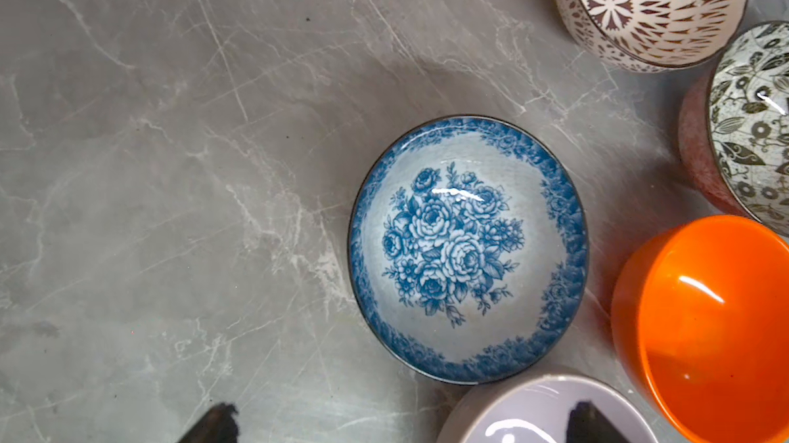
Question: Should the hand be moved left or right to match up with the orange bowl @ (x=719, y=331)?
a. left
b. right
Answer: b

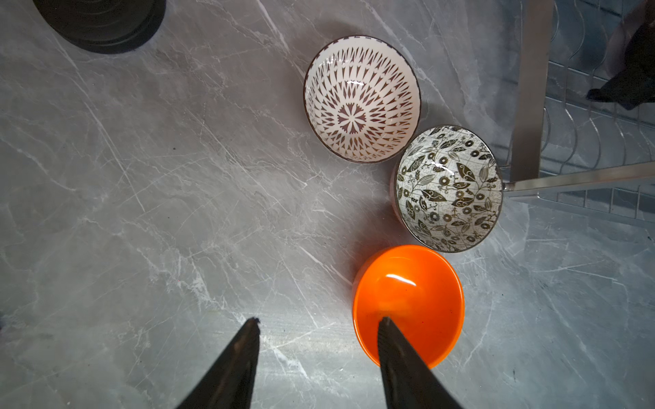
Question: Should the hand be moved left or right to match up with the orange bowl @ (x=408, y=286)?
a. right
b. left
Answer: a

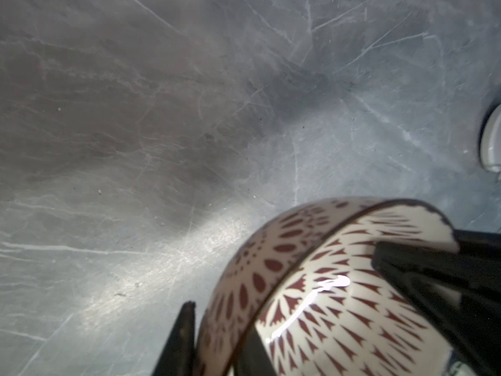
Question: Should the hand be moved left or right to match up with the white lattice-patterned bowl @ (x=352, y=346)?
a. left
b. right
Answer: b

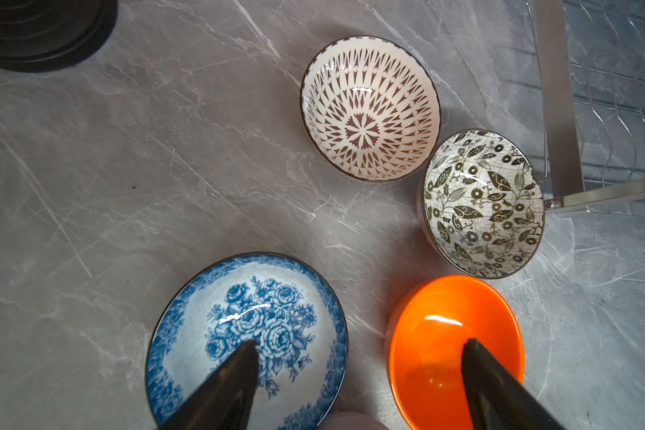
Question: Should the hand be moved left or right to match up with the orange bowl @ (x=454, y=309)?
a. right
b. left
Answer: a

